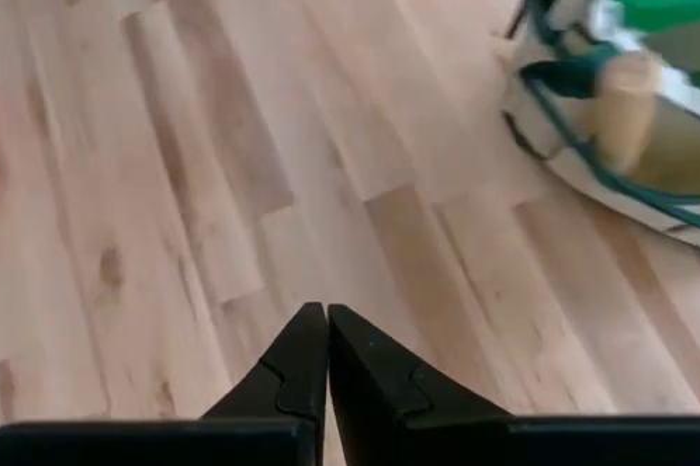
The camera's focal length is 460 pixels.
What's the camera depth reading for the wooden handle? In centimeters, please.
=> 17.6 centimetres
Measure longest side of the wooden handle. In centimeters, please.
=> 5.1 centimetres
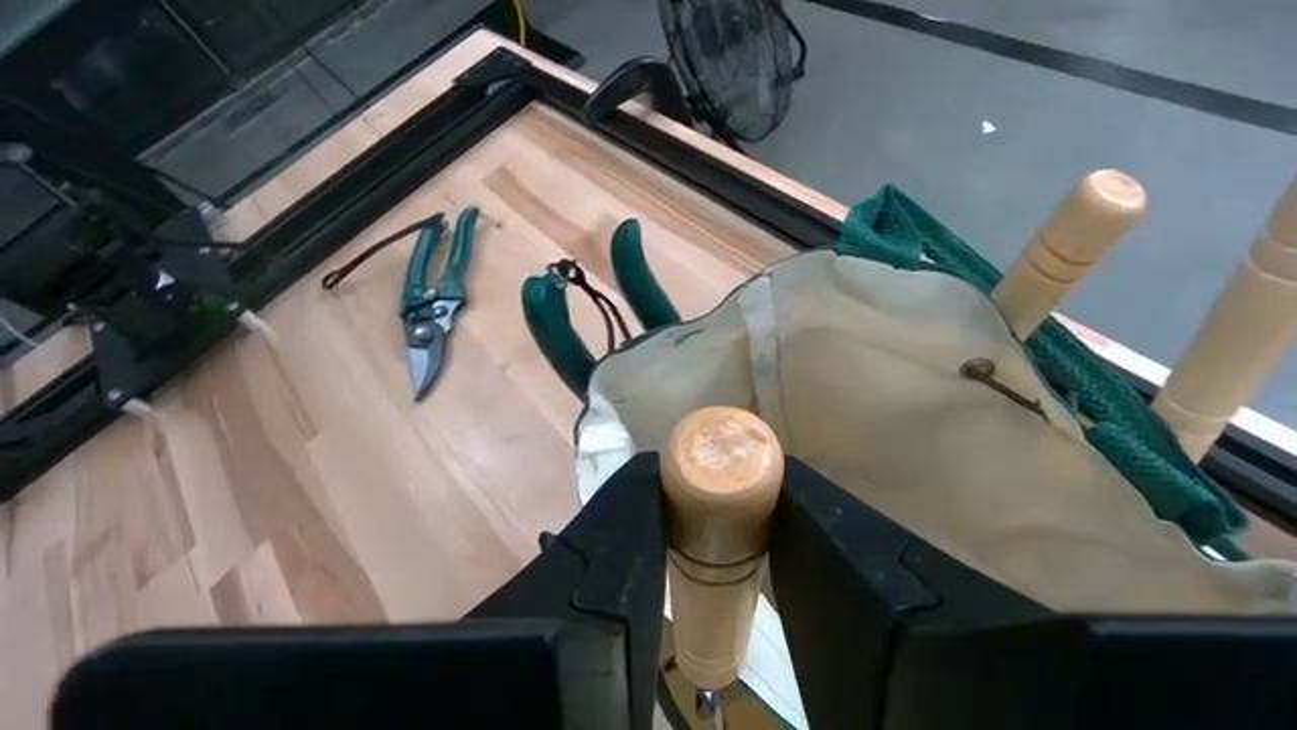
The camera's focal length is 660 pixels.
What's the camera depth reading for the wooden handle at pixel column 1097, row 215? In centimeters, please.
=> 16.4 centimetres
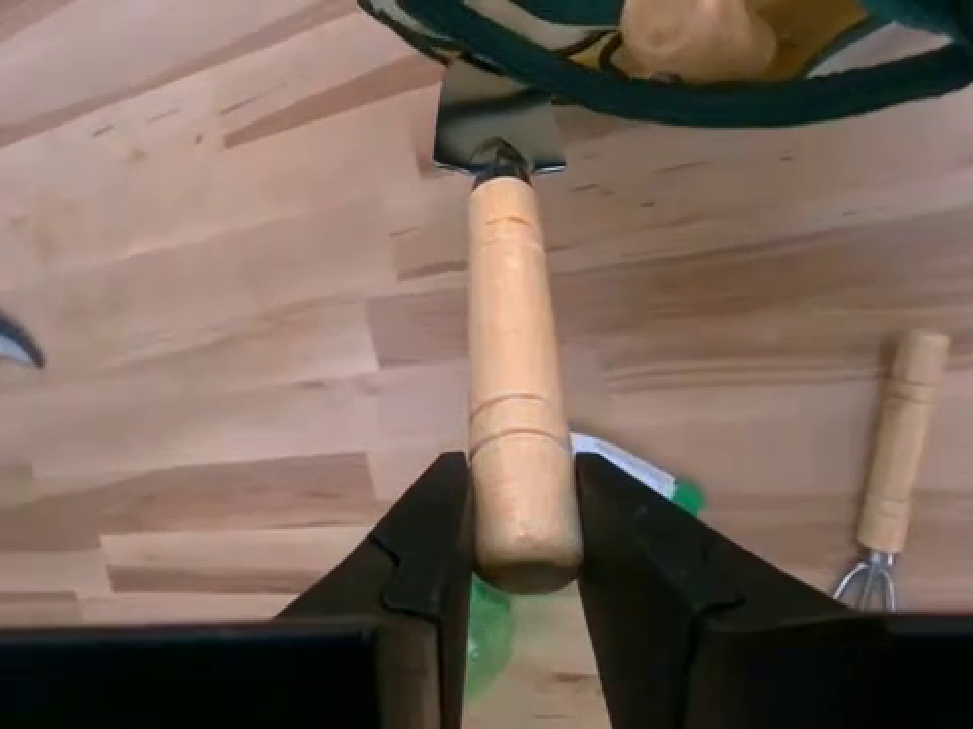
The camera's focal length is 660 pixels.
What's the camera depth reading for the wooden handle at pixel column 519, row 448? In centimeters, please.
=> 9.8 centimetres
